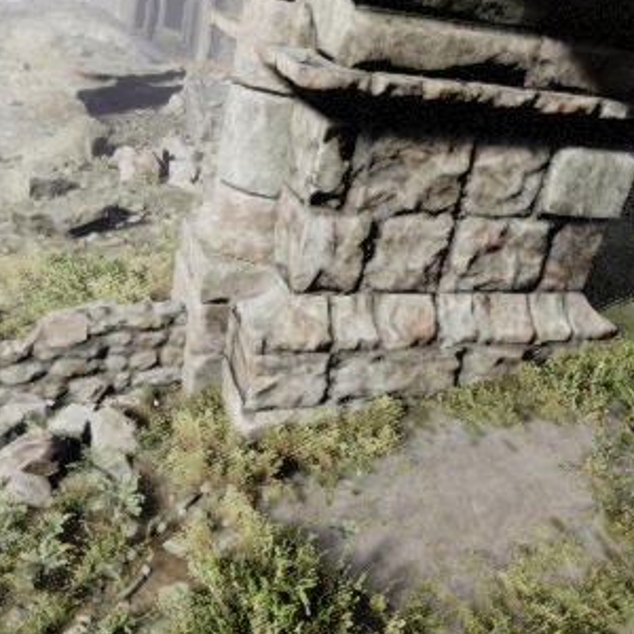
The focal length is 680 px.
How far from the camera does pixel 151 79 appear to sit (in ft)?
56.3

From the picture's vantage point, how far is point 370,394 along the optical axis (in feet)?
16.6

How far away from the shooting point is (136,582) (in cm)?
390

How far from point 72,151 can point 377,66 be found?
27.9 feet

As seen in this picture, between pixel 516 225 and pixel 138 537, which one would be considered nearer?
pixel 138 537

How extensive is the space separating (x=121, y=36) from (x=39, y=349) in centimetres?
2244

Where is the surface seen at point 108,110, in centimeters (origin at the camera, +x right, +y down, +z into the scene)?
(-495, -492, 1540)

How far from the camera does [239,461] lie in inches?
181

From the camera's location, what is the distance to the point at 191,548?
13.2ft

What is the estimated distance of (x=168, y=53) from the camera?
29.3m

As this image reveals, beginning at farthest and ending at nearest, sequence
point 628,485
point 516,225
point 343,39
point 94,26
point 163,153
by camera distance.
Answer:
point 94,26 > point 163,153 > point 516,225 > point 628,485 > point 343,39

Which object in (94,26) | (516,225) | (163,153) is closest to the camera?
(516,225)

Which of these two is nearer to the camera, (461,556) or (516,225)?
(461,556)

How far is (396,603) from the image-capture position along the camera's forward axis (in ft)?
12.4

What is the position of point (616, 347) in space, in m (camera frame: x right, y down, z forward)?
(2.38, 0.21, 5.57)

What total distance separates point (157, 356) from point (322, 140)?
227 cm

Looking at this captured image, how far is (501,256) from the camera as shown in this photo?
508 centimetres

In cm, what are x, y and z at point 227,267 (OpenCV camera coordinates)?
(-65, -38, 486)

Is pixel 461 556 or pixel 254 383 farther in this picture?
pixel 254 383

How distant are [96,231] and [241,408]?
4627 mm

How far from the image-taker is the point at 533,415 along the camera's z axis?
493 centimetres

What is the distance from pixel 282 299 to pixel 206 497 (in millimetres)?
1380

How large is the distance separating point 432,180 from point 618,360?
217 centimetres
